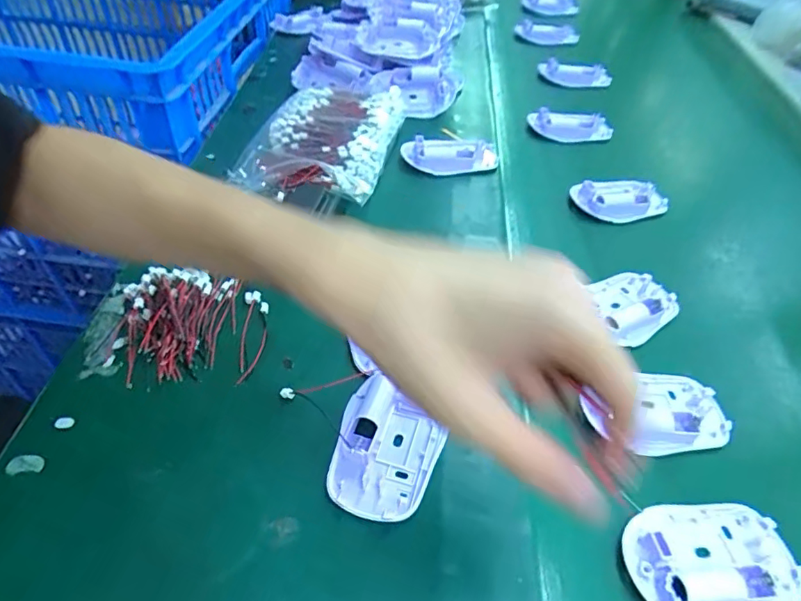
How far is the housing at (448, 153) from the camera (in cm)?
54.2
